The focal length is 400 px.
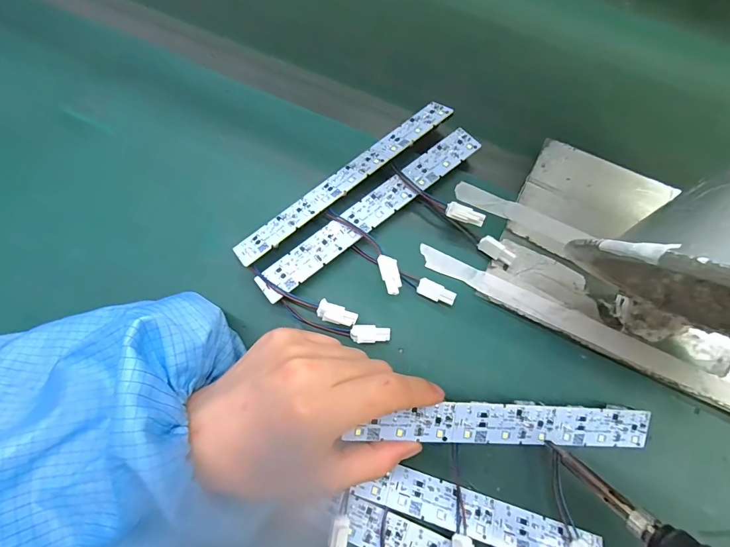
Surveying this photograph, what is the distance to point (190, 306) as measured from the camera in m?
0.23

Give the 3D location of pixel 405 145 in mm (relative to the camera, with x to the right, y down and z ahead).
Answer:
(30, -96, 294)

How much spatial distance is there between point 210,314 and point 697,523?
0.33 m

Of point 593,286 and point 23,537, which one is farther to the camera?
point 593,286

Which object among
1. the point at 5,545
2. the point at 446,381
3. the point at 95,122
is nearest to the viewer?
the point at 5,545

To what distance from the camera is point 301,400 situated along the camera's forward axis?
0.18 m

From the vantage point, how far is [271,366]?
0.659 feet

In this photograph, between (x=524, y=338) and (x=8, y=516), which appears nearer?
(x=8, y=516)

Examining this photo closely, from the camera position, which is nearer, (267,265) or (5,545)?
(5,545)

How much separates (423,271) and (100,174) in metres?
0.58

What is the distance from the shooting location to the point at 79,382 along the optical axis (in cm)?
21.1

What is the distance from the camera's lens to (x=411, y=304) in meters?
0.28

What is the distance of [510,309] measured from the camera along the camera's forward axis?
27.3 cm

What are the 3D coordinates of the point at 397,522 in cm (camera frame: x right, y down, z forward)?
(1.9, 14.9, 23.7)

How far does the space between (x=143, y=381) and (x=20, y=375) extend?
0.11 metres

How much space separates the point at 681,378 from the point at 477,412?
14.6 cm

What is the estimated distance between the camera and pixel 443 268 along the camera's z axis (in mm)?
284

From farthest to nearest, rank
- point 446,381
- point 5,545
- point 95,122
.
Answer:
point 95,122 > point 446,381 > point 5,545

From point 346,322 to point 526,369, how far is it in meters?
0.13

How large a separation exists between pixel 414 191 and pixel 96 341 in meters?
0.22

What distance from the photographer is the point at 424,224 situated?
0.964ft

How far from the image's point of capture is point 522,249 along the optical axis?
0.937 ft

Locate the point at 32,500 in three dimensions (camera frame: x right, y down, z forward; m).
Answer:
(-0.164, 0.112, 0.194)
